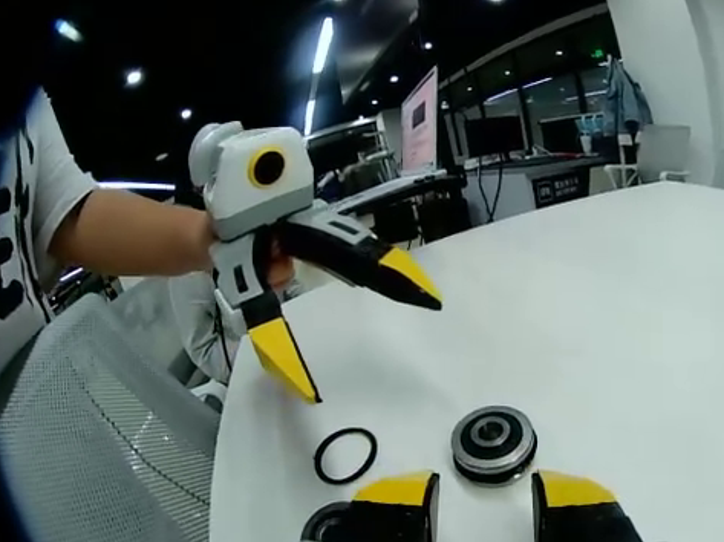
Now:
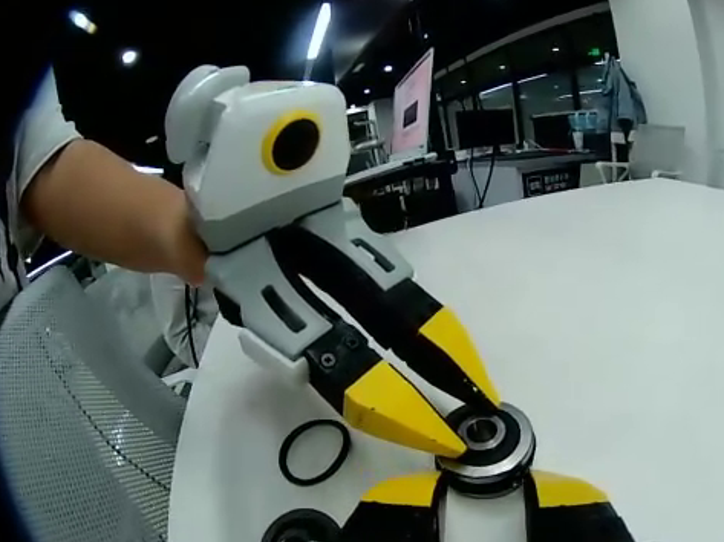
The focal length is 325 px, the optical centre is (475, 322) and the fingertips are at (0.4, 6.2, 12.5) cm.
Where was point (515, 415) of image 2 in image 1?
[518, 418]
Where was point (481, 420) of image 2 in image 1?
[490, 422]
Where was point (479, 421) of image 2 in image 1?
[489, 423]
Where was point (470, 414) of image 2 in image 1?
[483, 416]
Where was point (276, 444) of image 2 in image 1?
[310, 449]
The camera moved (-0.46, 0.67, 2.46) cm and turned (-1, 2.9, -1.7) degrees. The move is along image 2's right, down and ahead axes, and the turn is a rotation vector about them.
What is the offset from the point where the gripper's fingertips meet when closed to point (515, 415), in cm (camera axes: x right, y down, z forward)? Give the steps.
Match in image 1: (518, 418)
Lens distortion: small
With the camera's turn undone = (518, 418) rotated by (1, -2.9, 1.7) degrees = (498, 412)
Disparity in x = 498 - 515 = -17 px
Pixels from centre = 498 - 475 = 23 px
Depth = (focal length * move right - pixels from centre * move ahead) / disparity = (325 * (-0.46) - 23 * 2.46) / (-17) = (-149.5 - 56.58) / (-17) = -206.08 / (-17) = 12.1 cm
Right of the camera = (x - centre x) * depth / focal length = (515 - 475) * 12.1 / 325 = 1.5 cm
Down from the camera = (y - centre y) * depth / focal length = (415 - 322) * 12.1 / 325 = 3.5 cm
From the fingertips = (right, down, depth) - fingertips = (1.5, 3.5, 12.1) - (0.4, 6.2, 12.5) = (1.1, -2.7, -0.4) cm
If I closed now, would that point be between the fingertips? no
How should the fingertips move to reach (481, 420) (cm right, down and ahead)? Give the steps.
Match in image 1: (490, 422)
Lens distortion: small
With the camera's turn undone = (490, 422) rotated by (1, -2.9, 1.7) degrees = (471, 416)
Disparity in x = 471 - 481 = -10 px
Pixels from centre = 471 - 475 = -4 px
Depth = (focal length * move right - pixels from centre * move ahead) / disparity = (325 * (-0.46) - (-4) * 2.46) / (-10) = (-149.5 - (-9.84)) / (-10) = -139.66 / (-10) = 14.0 cm
Right of the camera: about 0.3 cm
Down from the camera: about 4.4 cm
From the fingertips = (right, down, depth) - fingertips = (0.3, 4.4, 14.0) - (0.4, 6.2, 12.5) = (-0.1, -1.8, 1.5) cm
If I closed now, would that point be between the fingertips? no
